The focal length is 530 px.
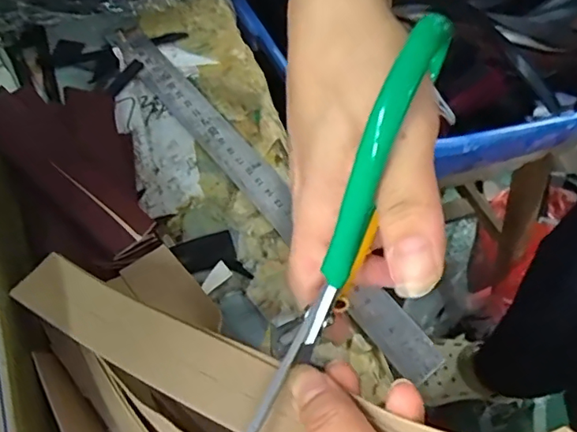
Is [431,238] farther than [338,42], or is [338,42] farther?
[338,42]

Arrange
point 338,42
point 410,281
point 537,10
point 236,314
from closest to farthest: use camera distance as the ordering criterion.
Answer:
point 410,281, point 338,42, point 236,314, point 537,10

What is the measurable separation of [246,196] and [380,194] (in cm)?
16.2

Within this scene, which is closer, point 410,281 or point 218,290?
point 410,281

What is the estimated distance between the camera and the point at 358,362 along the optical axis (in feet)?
0.916

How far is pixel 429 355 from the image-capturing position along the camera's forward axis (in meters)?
0.283

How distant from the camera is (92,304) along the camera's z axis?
233 millimetres

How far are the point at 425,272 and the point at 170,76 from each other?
0.856ft

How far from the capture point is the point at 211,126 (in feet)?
1.132

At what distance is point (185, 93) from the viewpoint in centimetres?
35.8

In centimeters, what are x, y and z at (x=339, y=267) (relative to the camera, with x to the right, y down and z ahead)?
(1.8, 1.8, 19.1)

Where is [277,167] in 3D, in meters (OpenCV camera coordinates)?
(-0.007, -0.031, 0.337)

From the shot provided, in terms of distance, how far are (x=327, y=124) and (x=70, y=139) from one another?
180 millimetres

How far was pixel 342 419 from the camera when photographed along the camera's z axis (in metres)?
0.172

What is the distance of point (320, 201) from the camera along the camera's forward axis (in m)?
0.203

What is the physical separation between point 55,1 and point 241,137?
0.164 metres

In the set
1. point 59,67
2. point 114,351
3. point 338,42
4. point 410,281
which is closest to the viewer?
point 410,281

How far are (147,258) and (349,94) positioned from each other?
149mm

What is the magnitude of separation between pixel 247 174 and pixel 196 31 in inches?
5.22

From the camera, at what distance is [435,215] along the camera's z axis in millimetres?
167

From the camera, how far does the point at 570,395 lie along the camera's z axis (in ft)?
1.901

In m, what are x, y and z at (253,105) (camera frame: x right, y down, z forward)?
(-0.024, -0.075, 0.362)

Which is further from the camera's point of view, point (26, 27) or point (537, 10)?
point (537, 10)
